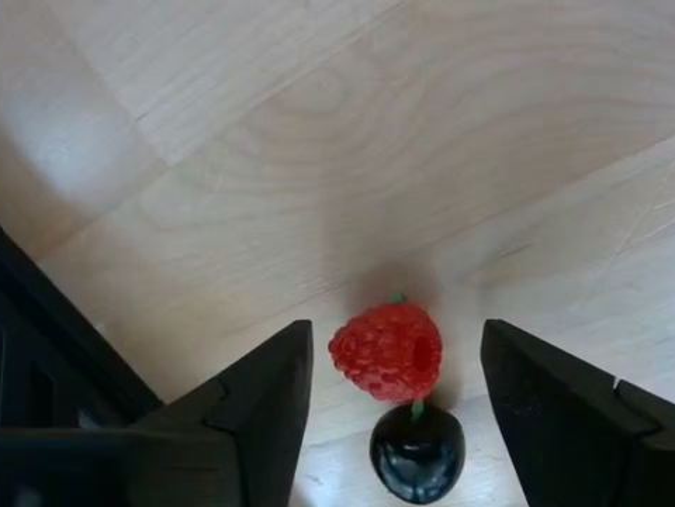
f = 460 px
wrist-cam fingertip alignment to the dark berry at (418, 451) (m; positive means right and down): 0.009, 0.031
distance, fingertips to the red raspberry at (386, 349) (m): 0.007
